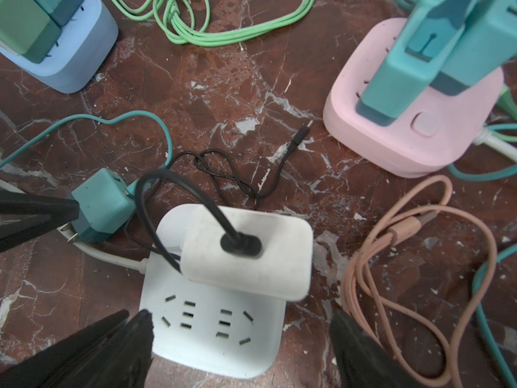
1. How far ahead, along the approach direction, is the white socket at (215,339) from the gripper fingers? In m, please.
Close to 0.024 meters.
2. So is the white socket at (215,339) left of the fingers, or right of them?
My answer: left.
